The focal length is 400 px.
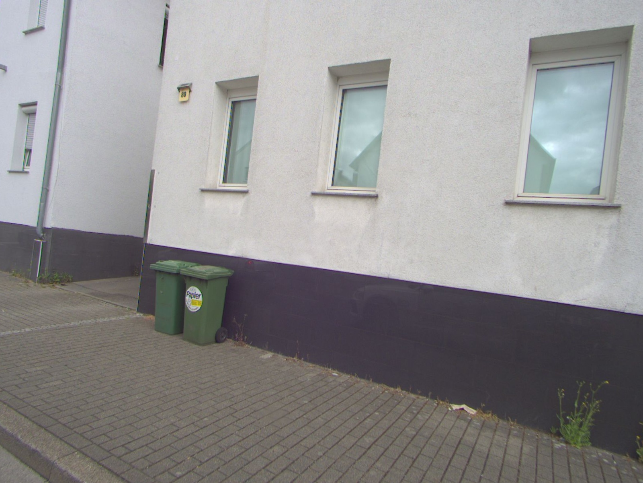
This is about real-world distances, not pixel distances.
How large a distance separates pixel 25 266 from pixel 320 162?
6897 millimetres

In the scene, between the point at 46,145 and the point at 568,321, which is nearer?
the point at 568,321

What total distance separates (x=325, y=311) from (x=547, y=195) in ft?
8.31

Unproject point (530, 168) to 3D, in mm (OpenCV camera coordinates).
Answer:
(2078, -697, 4053)

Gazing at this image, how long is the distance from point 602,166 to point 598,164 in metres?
0.05

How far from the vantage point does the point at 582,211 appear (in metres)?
3.56

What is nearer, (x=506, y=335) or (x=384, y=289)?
(x=506, y=335)

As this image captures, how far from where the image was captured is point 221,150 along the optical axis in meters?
5.86

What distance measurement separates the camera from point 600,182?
3749 millimetres

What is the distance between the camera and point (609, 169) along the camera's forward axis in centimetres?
373

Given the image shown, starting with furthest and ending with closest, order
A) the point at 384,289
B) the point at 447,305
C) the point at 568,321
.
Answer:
1. the point at 384,289
2. the point at 447,305
3. the point at 568,321

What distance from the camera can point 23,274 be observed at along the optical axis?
7.60 m

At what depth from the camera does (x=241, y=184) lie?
567cm

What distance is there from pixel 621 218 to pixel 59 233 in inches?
346

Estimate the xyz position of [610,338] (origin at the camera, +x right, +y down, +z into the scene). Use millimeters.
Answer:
(2410, 780, 3394)

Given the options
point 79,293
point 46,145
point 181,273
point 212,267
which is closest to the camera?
point 181,273

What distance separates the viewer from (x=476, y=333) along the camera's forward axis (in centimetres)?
383

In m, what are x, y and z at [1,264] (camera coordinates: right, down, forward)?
(-6.93, 0.47, 8.32)

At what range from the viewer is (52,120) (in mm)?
7561

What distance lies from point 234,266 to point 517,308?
10.9ft

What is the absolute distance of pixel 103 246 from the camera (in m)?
8.52

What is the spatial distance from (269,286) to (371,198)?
1.65 metres

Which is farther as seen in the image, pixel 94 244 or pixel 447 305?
pixel 94 244
